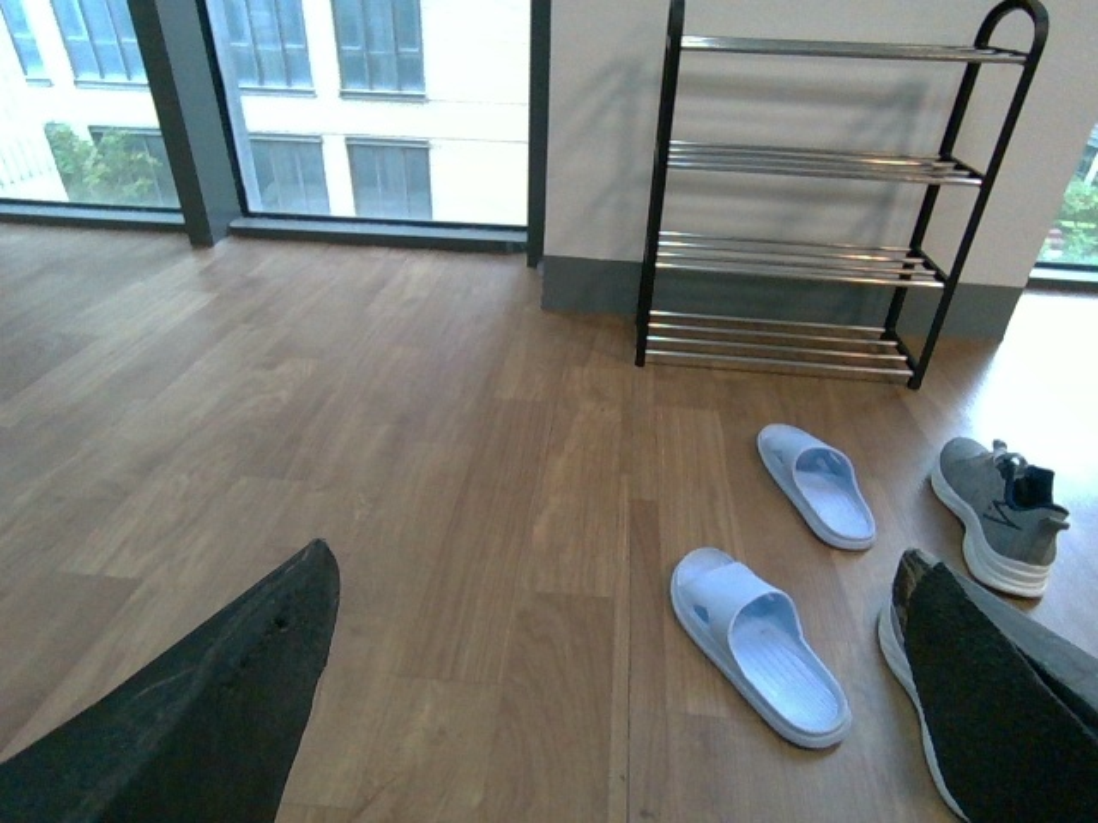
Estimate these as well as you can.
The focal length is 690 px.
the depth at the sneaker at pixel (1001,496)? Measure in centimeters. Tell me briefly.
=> From the viewpoint of this photo, the sneaker at pixel (1001,496) is 81.9 cm away.
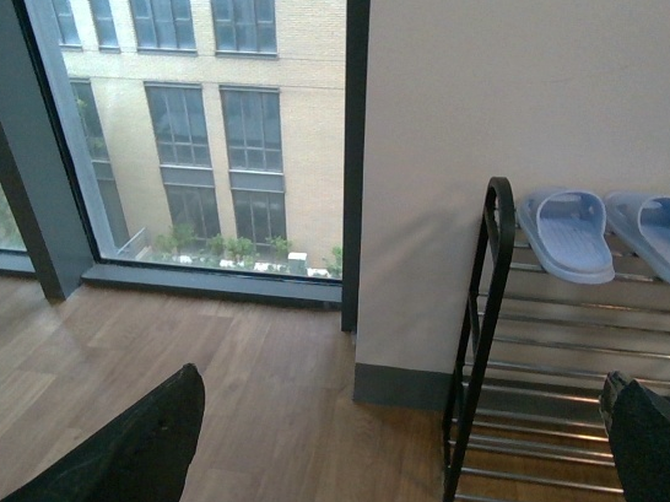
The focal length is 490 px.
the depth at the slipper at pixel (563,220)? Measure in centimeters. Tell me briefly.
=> From the viewpoint of this photo, the slipper at pixel (563,220) is 62.5 cm away.
